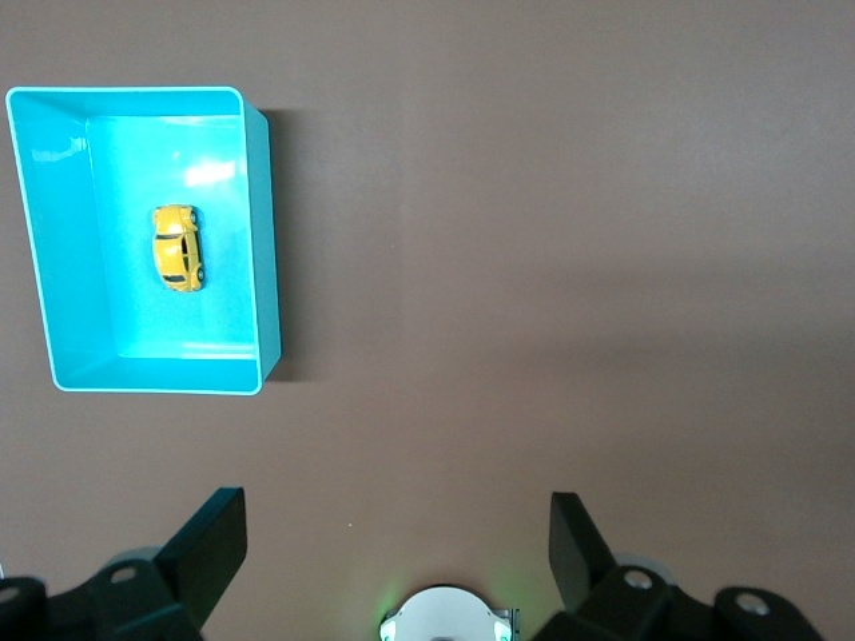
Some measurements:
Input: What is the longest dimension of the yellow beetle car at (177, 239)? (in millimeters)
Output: Roughly 104 mm
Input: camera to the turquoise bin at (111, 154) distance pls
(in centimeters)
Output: Roughly 62.0 cm
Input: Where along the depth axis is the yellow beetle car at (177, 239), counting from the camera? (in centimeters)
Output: Roughly 60.8 cm
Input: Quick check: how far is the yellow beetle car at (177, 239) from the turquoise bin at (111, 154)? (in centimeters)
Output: Roughly 13.7 cm
